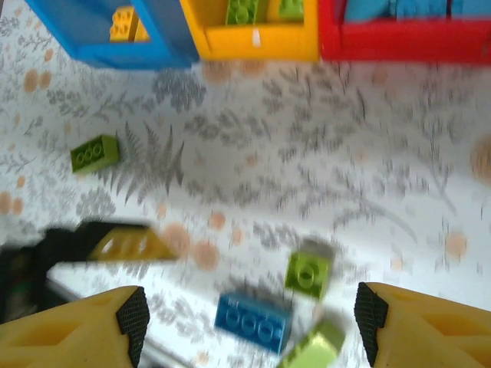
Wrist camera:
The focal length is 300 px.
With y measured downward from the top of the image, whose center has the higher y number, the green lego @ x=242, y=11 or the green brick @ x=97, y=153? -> The green brick
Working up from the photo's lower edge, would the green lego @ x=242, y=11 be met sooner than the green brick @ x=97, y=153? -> No
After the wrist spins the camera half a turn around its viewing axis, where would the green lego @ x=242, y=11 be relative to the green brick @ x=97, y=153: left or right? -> Left
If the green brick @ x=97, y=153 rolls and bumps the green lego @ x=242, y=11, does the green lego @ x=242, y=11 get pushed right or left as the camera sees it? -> Right
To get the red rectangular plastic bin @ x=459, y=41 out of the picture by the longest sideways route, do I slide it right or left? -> Left
